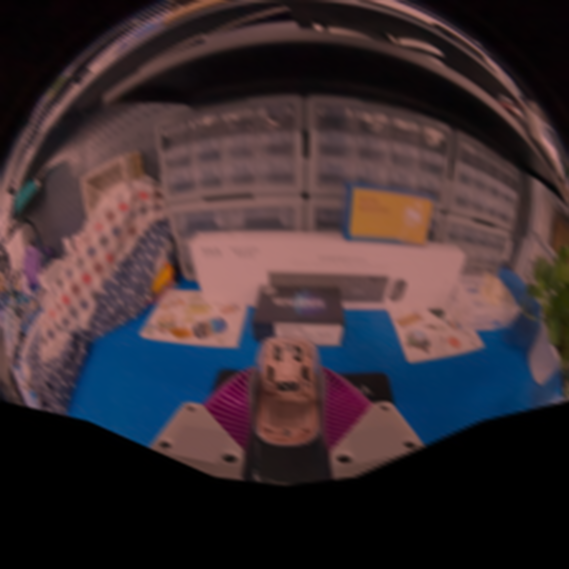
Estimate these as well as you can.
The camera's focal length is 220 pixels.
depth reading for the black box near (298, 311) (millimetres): 355
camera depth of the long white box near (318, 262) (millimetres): 379
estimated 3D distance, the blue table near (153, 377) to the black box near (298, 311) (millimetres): 271
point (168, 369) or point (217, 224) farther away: point (217, 224)
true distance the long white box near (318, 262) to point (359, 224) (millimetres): 96
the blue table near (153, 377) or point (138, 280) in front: blue table near (153, 377)
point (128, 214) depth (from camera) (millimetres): 382
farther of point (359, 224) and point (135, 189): point (135, 189)
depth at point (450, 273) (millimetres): 359
